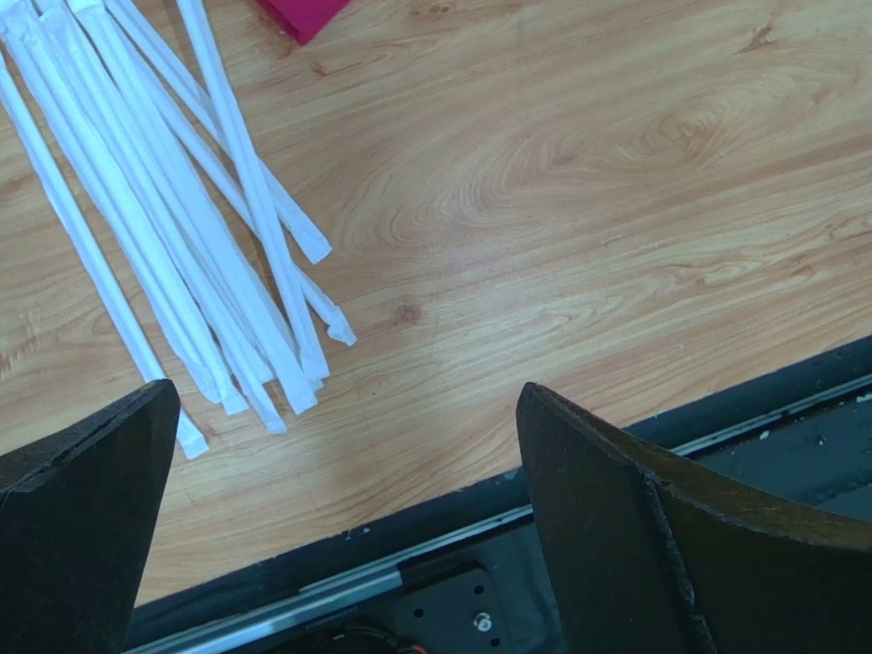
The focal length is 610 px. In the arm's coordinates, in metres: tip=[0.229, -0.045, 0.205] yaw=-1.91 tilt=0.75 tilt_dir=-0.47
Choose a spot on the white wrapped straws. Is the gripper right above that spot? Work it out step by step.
White wrapped straws: at (165, 191)
Where the gripper would land: (307, 312)
Error right in the image ≈ -0.074 m
Error up in the image ≈ 0.064 m
Image right, in the arm's axes = (cos(yaw), sin(yaw)) = (cos(-1.91), sin(-1.91)) = (-0.333, -0.943)
Image up, in the arm's axes = (-sin(yaw), cos(yaw)) = (0.943, -0.333)
Move = error right × image right + error up × image up = -0.074 × (-0.333, -0.943) + 0.064 × (0.943, -0.333) = (0.085, 0.048) m
New position = tip + move = (0.229, -0.045) + (0.085, 0.048) = (0.314, 0.003) m
Length of the move = √(0.085² + 0.048²) = 0.098 m
Lined up (within 0.02 m)? 0.098 ≥ 0.02, so no
